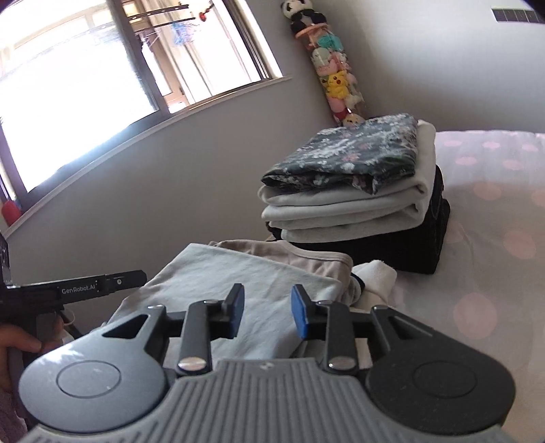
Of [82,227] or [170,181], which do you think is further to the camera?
[170,181]

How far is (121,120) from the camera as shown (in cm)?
104.8

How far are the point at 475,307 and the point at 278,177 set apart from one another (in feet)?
1.15

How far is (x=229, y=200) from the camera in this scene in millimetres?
1341

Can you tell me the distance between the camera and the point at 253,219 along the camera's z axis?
1.45 meters

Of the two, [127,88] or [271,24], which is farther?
[271,24]

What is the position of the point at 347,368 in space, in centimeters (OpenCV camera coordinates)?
(2.0, 3.4, 5.4)

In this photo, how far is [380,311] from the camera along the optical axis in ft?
0.27

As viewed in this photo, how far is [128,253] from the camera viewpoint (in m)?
1.04

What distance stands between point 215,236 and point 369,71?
1553mm

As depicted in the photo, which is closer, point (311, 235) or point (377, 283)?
point (377, 283)

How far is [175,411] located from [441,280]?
0.40 metres

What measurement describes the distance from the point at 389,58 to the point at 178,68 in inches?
79.78

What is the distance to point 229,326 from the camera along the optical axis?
89 millimetres

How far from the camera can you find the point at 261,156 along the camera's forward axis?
1436 mm

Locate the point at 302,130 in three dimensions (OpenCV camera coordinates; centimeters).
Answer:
(23.3, -65.9, 161.0)

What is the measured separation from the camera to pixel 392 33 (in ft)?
3.83
